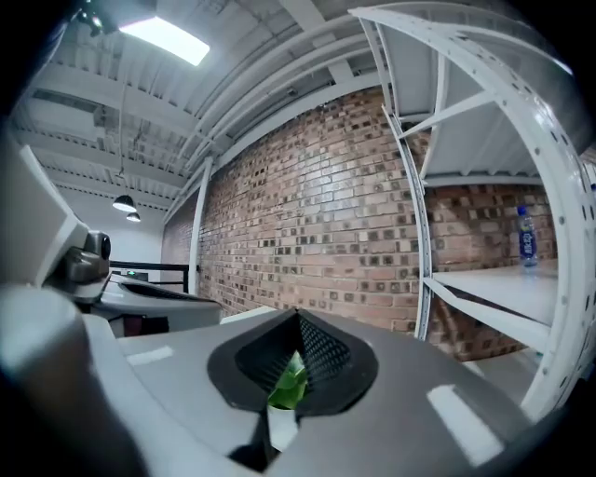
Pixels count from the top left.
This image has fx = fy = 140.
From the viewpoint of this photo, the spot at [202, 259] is 1.62 m away.
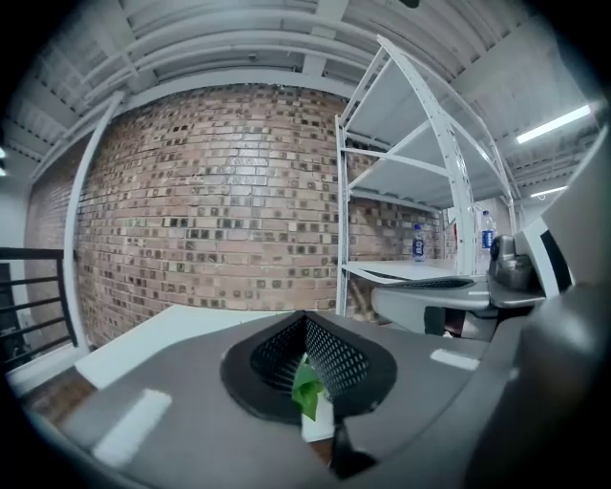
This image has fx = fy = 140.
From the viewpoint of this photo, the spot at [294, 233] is 0.74 m away.
